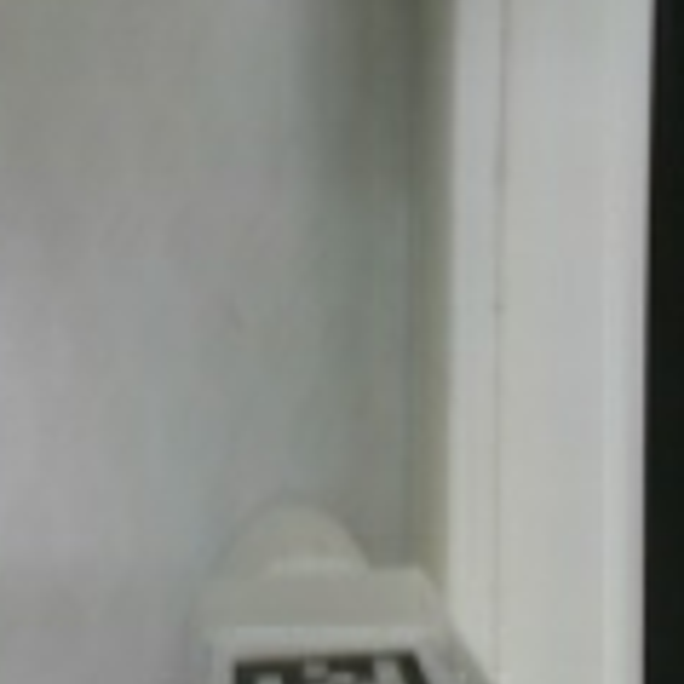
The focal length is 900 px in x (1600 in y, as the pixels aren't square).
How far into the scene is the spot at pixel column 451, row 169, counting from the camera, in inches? About 4.9 in from the camera.
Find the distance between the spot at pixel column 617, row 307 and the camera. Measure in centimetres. 12.8 cm or so.
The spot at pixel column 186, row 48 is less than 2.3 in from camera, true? no
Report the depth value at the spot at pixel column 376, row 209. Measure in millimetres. 150 mm or so.
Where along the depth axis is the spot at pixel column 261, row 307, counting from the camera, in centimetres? Its depth is about 14.8 cm.
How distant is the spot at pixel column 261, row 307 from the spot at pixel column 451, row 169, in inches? The distance is about 1.5 in.
